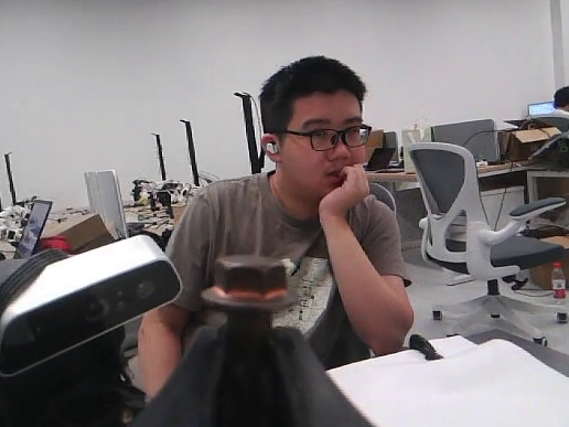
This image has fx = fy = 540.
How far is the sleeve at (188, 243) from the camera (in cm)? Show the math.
Actual size ≈ 19.7 cm
Opposite edges: (182, 307), (194, 197)
Size in the image = √((194 - 182)² + (307 - 197)²) = 111 px
Depth = focal length · actual size / size in the image = 540 · 19.7 / 111 = 95.8 cm
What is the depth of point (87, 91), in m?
4.21
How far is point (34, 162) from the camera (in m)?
4.09
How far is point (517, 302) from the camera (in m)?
2.88
